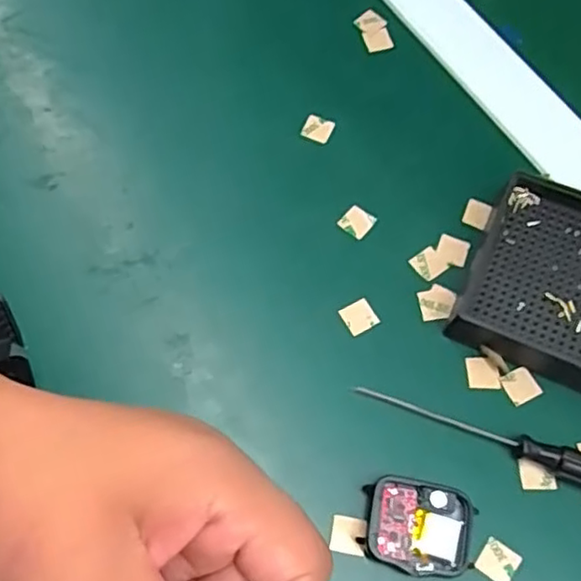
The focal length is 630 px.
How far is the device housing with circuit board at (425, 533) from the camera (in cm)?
27.6
